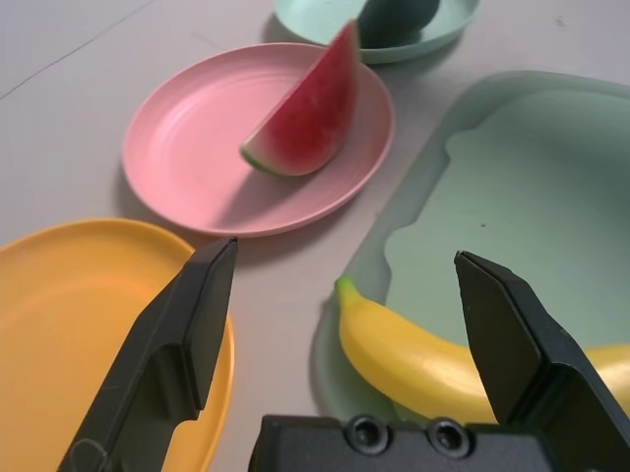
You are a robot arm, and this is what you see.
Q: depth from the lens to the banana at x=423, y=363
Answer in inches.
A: 6.8 inches.
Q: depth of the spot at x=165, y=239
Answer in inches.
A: 10.0 inches.
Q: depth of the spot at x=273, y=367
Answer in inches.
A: 8.4 inches.
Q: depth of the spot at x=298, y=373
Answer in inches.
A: 8.3 inches.
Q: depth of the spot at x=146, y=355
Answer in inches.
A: 2.9 inches.
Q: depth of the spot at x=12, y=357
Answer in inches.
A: 9.2 inches.
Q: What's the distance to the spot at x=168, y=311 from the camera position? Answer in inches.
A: 3.4 inches.
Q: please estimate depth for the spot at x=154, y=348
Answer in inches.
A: 3.0 inches.
